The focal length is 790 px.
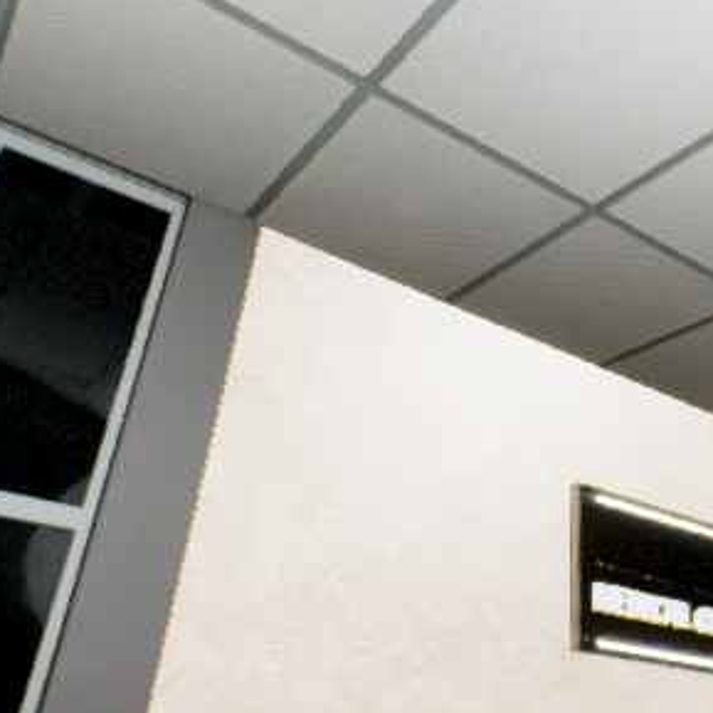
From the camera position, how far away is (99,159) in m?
3.10

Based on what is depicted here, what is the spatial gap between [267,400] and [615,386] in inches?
79.4

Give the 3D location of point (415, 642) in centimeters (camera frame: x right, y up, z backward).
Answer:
(25, -109, -311)

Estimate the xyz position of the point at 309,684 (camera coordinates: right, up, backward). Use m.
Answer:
(-0.14, -1.13, -2.87)

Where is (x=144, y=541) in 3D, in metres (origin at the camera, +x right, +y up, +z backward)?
(-0.66, -0.59, -2.72)

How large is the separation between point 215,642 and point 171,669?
0.16 meters

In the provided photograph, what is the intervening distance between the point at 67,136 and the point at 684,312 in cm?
266

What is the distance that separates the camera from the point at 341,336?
3379 mm

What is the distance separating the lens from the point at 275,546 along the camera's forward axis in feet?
9.72

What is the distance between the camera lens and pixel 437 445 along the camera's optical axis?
3450 millimetres

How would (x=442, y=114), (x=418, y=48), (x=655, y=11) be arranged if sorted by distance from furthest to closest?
(x=442, y=114) → (x=418, y=48) → (x=655, y=11)

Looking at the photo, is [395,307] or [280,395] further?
[395,307]

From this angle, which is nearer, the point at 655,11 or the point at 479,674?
the point at 655,11

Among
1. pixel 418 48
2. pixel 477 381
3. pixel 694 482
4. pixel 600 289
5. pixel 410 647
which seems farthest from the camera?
pixel 694 482

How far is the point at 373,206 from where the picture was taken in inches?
121

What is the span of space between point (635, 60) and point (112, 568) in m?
2.25

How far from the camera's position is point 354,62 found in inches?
95.0

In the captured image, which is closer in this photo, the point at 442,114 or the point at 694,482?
the point at 442,114

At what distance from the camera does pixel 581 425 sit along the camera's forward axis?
3922mm

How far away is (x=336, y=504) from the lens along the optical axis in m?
3.13

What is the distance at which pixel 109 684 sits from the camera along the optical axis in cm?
256

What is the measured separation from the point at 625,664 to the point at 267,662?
1750mm

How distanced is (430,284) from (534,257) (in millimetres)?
529
